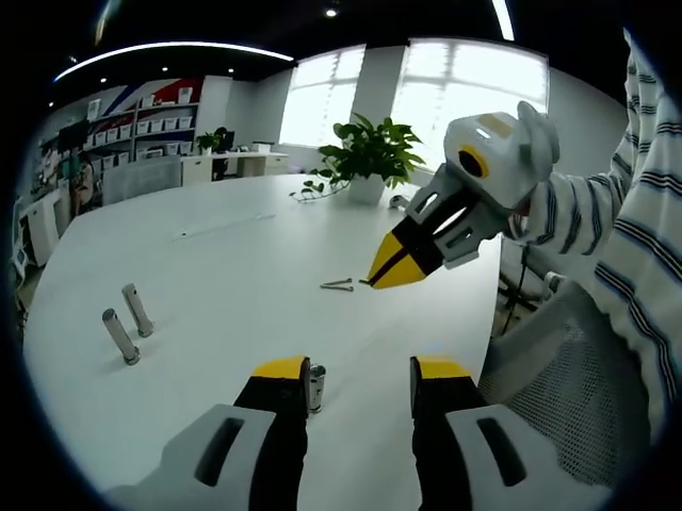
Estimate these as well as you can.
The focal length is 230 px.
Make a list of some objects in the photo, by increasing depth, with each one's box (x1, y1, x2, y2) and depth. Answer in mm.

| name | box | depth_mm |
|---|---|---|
| silver metal cylinder | [308, 364, 326, 413] | 143 |
| green potted plant | [290, 113, 424, 204] | 741 |
| green potted plant | [196, 132, 220, 155] | 2299 |

